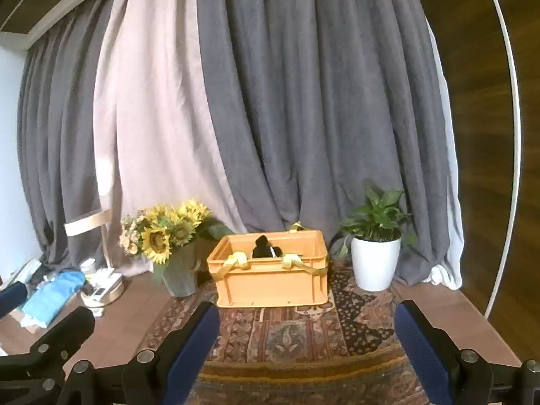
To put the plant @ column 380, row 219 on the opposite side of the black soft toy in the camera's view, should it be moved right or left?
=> left
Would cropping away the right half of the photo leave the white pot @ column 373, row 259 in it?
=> no
